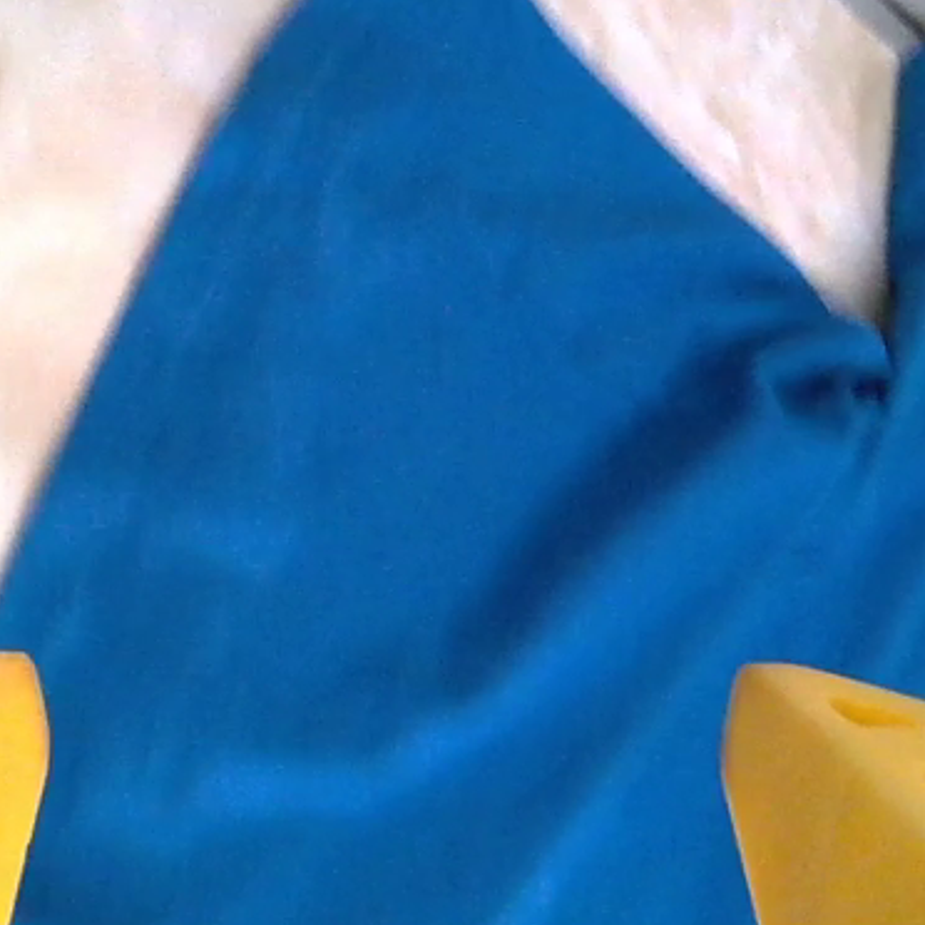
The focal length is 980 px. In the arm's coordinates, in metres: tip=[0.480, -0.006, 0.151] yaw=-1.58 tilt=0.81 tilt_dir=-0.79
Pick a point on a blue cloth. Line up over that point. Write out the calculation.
Blue cloth: at (473, 443)
Spot straight below the gripper: (2, 564)
Offset right in the image ≈ 0.119 m
Offset up in the image ≈ 0.025 m
Image right, in the arm's axes = (cos(yaw), sin(yaw)) = (cos(-1.58), sin(-1.58)) = (-0.009, -1.000)
Image up, in the arm's axes = (-sin(yaw), cos(yaw)) = (1.000, -0.009)
Move = offset right × image right + offset up × image up = 0.119 × (-0.009, -1.000) + 0.025 × (1.000, -0.009) = (0.024, -0.119) m
Goal = tip + move = (0.480, -0.006) + (0.024, -0.119) = (0.504, -0.125) m
Distance to move = √(0.024² + (-0.119)²) = 0.121 m
Lined up before the move (within 0.02 m)? 0.121 ≥ 0.02, so no
